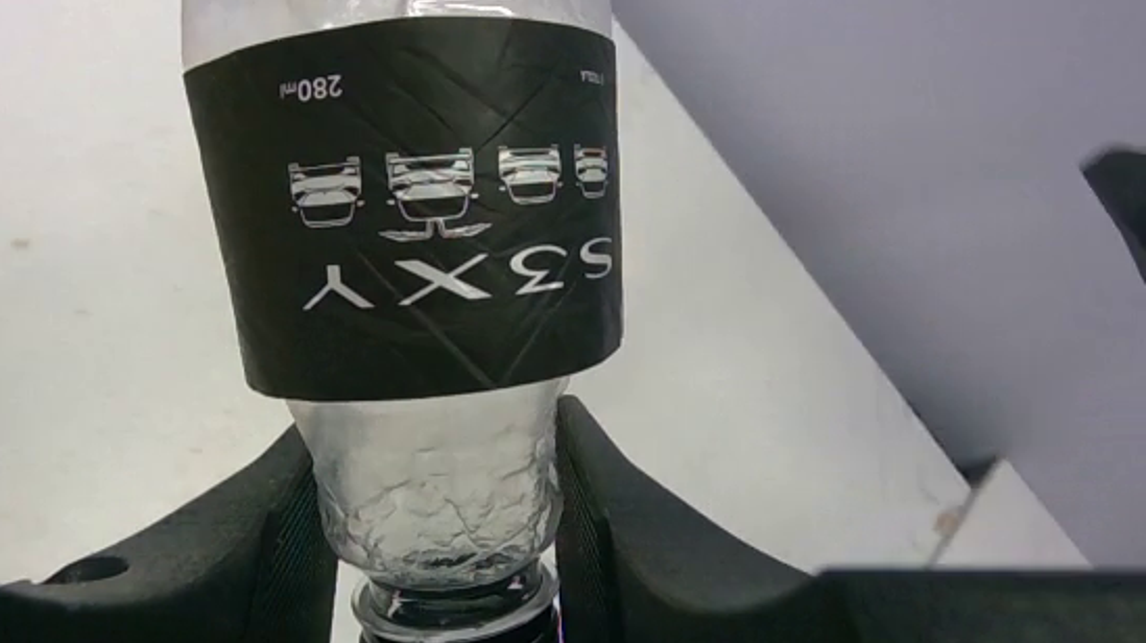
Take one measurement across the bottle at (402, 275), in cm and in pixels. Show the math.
Physical span ≈ 5.4 cm
Endpoints: (230, 282), (618, 267)
Span in pixels = √((618 − 230)² + (282 − 267)²) = 388 px
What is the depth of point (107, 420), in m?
0.399
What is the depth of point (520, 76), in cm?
10.0
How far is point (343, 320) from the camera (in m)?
0.102
